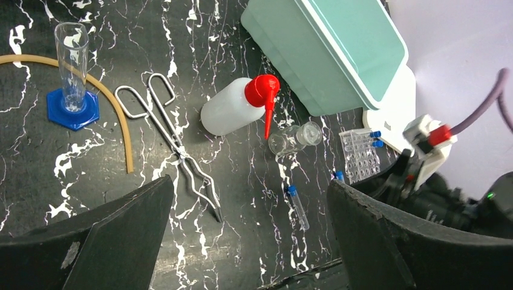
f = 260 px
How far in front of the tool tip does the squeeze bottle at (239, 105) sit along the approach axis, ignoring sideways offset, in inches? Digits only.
6.5

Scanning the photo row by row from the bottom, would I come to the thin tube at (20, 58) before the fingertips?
no

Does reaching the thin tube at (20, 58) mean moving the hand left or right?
left

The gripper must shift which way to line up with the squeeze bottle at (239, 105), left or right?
left

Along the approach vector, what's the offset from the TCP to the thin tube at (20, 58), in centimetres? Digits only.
18.1

